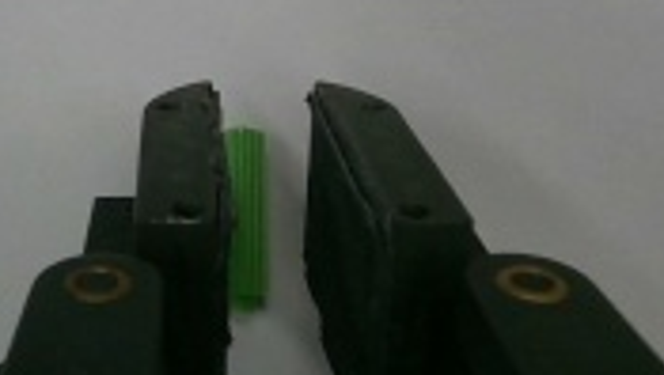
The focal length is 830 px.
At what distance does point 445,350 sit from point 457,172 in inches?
1.99

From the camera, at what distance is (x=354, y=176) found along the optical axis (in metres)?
0.08

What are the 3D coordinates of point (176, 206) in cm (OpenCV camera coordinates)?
(-1.4, 0.2, 7.5)

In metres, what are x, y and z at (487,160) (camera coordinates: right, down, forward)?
(0.022, -0.004, 0.126)

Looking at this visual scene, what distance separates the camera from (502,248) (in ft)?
0.40

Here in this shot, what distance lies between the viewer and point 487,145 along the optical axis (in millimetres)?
127

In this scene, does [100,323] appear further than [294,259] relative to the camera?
No

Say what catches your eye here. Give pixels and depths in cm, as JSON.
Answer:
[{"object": "small green ribbed plug", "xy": [252, 217], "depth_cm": 9.8}]

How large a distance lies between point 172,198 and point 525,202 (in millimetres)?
65

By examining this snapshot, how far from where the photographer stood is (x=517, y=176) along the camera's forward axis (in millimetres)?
126

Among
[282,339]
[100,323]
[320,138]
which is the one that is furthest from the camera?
[282,339]

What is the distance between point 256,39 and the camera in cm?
12.7

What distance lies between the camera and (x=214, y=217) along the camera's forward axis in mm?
74

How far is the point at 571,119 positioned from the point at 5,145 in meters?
0.09

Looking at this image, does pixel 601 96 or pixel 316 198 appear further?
pixel 601 96

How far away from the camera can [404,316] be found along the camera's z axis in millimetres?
77

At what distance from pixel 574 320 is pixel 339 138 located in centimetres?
3.0

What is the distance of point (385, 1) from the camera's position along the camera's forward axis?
131 millimetres
